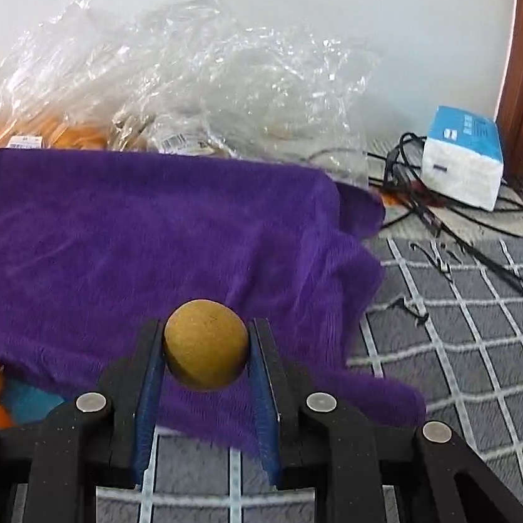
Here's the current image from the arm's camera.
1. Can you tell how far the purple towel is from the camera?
Somewhere near 27.6 centimetres.
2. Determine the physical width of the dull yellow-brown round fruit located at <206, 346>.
It measures about 2.3 centimetres.
